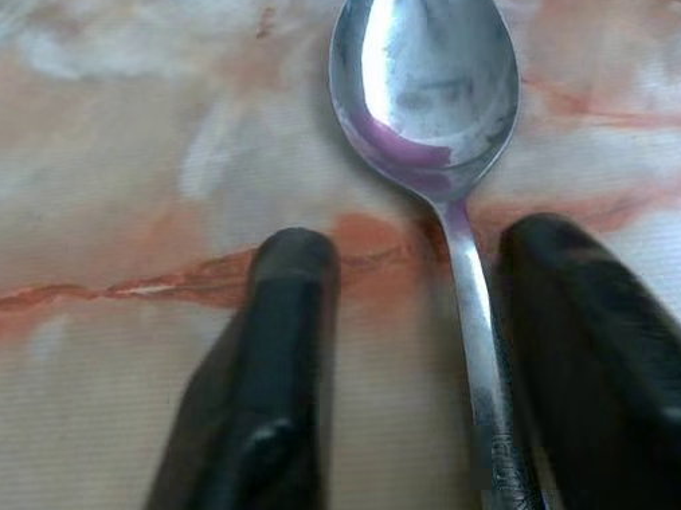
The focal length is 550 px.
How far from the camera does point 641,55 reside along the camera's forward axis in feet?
0.392

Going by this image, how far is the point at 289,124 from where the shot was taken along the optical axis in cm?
12.4

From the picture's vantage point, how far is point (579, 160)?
11.0cm

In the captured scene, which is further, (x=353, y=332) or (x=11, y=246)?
(x=11, y=246)

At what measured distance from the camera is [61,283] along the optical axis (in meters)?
0.113

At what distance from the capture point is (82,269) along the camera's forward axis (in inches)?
4.43

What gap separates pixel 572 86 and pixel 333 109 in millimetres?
53

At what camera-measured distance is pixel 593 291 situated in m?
0.074

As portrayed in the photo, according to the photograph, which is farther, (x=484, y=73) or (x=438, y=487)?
(x=484, y=73)

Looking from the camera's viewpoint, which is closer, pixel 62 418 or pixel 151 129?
pixel 62 418

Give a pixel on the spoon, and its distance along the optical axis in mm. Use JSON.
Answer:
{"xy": [442, 148], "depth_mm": 117}

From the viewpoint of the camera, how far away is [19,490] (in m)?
0.094

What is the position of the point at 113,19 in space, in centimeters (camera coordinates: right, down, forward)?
(-6.5, -6.7, 15.4)

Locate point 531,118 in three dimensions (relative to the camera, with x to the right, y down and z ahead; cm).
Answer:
(4.1, -2.9, 11.6)

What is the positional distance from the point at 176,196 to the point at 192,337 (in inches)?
1.30

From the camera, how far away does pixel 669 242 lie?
9.9 cm

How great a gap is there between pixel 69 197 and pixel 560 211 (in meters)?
0.104

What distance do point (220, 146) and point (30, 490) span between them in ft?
0.249
